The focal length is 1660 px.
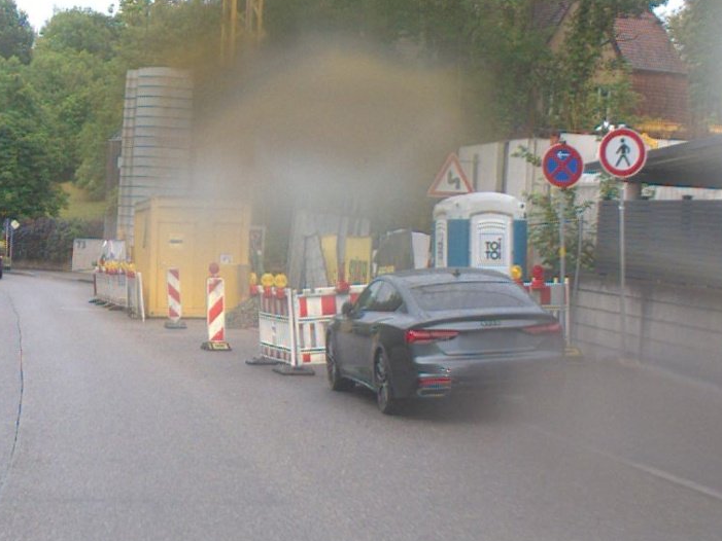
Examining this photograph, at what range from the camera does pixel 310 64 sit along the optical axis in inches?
2337

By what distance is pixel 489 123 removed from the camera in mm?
58570

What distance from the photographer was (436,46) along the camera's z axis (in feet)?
202

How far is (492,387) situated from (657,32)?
186 feet

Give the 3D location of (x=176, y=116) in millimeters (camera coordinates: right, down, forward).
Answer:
(-5360, -4267, 48207)

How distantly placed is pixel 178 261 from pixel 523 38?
21.4 meters

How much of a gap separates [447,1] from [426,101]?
11.5 feet

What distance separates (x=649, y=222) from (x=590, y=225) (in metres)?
4.11

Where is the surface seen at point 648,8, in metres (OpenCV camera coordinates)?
(9.91, -8.74, 59.86)

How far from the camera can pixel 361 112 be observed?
55763 millimetres

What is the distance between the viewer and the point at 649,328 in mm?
21916

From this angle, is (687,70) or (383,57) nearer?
(383,57)

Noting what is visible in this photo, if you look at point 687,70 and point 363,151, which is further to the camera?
point 687,70

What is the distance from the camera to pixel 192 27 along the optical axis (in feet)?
205

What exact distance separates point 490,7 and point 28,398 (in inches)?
2030

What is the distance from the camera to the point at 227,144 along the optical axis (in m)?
50.0

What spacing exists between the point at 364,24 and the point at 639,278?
96.7ft

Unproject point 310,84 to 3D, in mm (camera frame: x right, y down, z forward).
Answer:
(-1690, -5874, 55290)

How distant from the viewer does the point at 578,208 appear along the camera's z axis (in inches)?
1037

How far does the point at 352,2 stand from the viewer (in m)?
54.9
